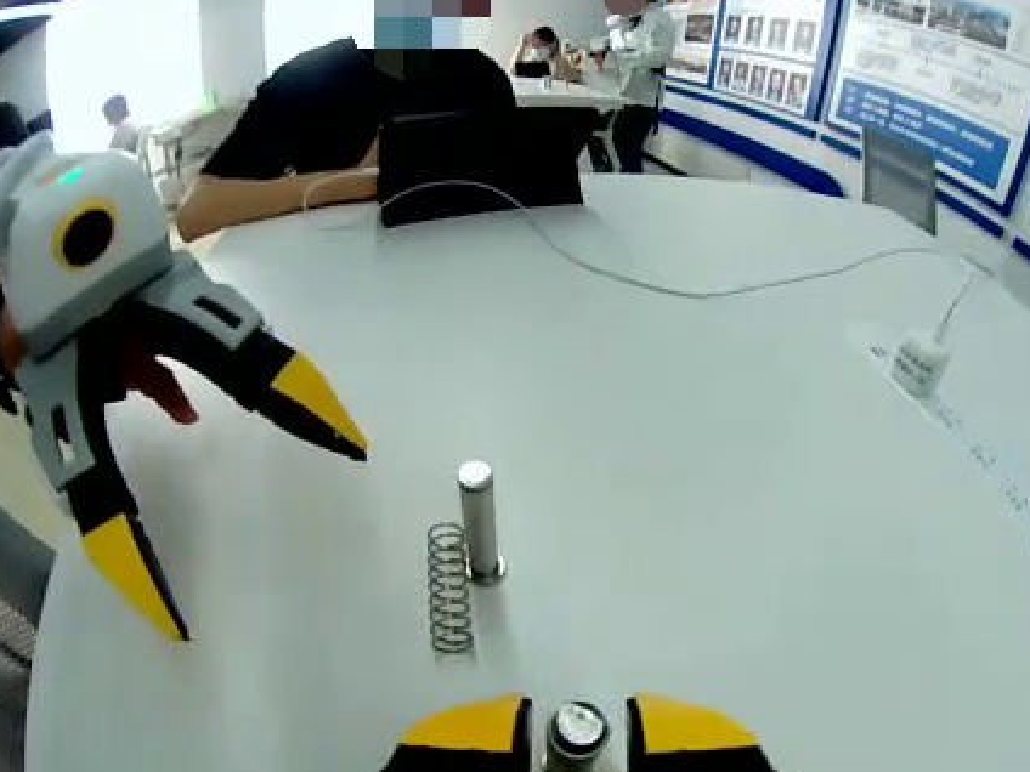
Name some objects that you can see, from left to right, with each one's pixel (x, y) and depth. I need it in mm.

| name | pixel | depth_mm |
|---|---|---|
| metal spring | [448, 579] | 197 |
| black laptop | [470, 163] | 461 |
| gray mesh chair | [897, 176] | 1345 |
| white power plug | [921, 358] | 306 |

